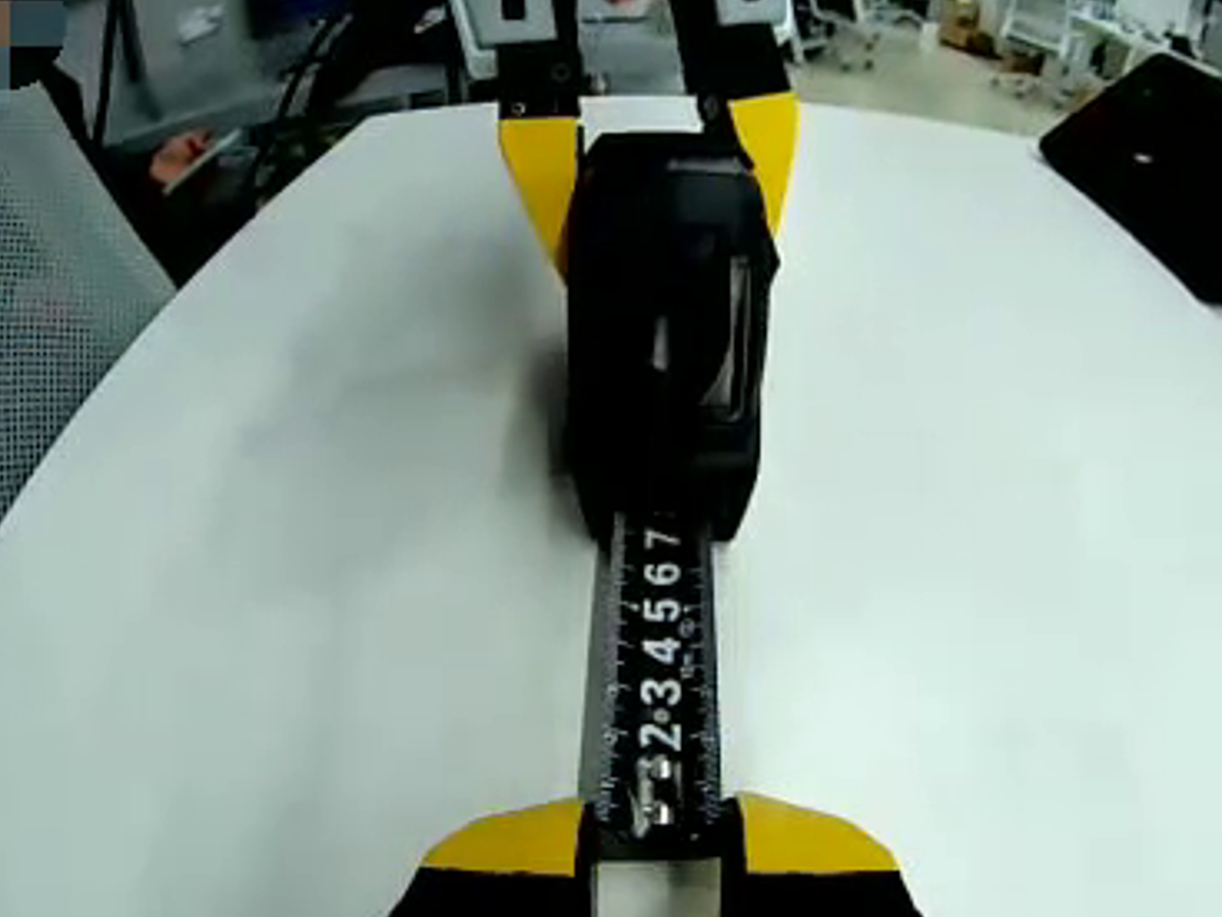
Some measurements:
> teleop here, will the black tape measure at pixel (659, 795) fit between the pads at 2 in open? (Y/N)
Y
